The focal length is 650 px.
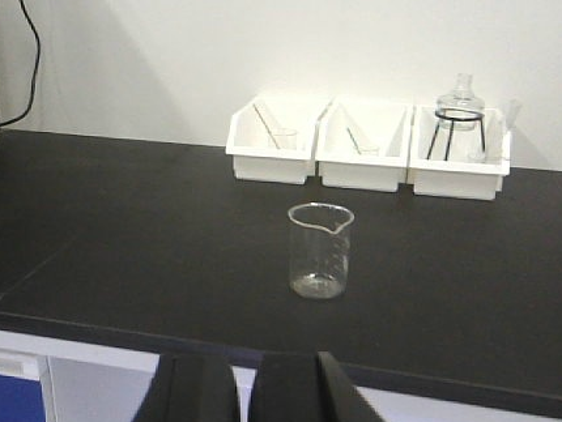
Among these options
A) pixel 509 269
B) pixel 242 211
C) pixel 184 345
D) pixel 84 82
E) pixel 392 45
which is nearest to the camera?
pixel 184 345

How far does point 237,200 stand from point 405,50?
45.7 cm

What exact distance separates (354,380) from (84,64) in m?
1.01

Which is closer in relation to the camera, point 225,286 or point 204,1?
point 225,286

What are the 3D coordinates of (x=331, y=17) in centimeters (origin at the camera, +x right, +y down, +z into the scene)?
(9.5, -37.0, 125.4)

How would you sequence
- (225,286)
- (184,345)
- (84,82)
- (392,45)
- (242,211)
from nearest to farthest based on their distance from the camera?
(184,345)
(225,286)
(242,211)
(392,45)
(84,82)

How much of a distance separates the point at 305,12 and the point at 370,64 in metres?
0.16

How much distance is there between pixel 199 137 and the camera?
54.78 inches

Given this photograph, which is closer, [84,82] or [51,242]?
[51,242]

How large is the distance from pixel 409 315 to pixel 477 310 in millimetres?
80

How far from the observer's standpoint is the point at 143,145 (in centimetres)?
137.9

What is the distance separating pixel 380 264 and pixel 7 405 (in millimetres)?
510

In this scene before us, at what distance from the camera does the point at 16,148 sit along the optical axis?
133.8 centimetres

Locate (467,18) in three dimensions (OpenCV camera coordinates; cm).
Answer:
(33.8, -35.0, 121.2)

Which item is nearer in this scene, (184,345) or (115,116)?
(184,345)

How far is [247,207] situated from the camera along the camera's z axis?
3.422 ft

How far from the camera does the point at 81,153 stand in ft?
4.32

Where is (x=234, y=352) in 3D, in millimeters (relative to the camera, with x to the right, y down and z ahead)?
(-48, 147, 661)

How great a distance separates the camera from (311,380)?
10.7 cm

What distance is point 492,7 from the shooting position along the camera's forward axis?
3.927ft

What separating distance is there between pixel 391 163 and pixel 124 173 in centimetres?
48.7

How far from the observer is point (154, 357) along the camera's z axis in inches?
27.04

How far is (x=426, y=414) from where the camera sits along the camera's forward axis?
0.65 meters
